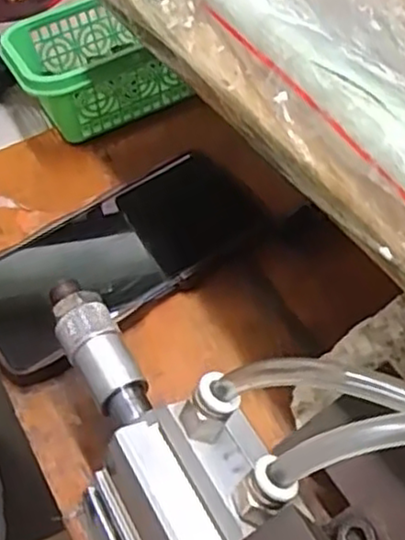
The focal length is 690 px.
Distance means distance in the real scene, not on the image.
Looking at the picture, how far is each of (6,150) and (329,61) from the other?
26.9 cm

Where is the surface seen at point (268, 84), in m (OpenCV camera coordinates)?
(0.025, -0.071, 0.259)

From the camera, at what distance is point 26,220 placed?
41.4cm

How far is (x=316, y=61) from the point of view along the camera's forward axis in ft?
0.82

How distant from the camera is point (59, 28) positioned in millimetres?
467

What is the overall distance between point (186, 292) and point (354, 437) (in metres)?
0.18

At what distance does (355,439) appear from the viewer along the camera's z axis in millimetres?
202

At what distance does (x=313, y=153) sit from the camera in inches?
9.50

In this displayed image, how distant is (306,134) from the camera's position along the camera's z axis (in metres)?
0.24

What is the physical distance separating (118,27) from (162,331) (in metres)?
0.23

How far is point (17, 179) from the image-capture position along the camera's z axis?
1.417 ft

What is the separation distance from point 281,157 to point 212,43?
0.07m

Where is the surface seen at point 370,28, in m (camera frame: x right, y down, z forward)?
(0.068, -0.098, 0.277)

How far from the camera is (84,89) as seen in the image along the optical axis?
0.41m

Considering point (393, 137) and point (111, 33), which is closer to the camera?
point (393, 137)

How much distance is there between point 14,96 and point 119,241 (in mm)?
128

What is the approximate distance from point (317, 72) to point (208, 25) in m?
0.07

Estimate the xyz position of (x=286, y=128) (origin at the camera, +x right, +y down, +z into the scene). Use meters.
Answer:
(0.031, -0.052, 0.250)

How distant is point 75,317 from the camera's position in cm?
28.3
